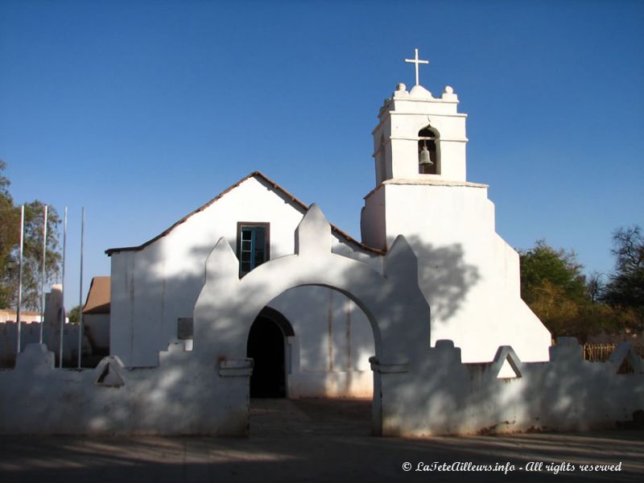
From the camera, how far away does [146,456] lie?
23.3ft

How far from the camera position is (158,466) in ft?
21.9

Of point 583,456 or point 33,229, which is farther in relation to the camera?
point 33,229

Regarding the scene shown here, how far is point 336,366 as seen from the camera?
1468 centimetres

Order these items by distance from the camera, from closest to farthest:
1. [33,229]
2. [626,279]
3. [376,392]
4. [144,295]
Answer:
1. [376,392]
2. [144,295]
3. [626,279]
4. [33,229]

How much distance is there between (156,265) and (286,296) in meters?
3.50

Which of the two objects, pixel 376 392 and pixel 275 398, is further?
pixel 275 398

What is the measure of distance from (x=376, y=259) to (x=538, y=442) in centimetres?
770

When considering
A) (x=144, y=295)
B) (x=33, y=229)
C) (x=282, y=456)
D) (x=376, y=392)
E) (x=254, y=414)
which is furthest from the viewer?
(x=33, y=229)

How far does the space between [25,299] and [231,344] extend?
33.9m

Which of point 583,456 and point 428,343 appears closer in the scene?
point 583,456

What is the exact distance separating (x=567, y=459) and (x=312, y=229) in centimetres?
484

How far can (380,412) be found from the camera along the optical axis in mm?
8516

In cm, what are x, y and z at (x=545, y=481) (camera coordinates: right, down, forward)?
(260, 280, 638)

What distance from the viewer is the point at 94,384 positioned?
8148 millimetres

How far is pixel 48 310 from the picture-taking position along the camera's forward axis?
2527 cm

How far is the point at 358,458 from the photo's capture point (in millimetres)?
7211

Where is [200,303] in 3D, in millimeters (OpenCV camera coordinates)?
(-1838, 940, 8258)

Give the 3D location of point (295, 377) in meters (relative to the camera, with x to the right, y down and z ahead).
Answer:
(-0.68, 3.54, 14.28)

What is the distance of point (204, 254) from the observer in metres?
14.6

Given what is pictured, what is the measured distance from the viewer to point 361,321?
49.3ft

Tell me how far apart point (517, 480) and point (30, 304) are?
3855 cm

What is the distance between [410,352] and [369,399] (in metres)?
5.74
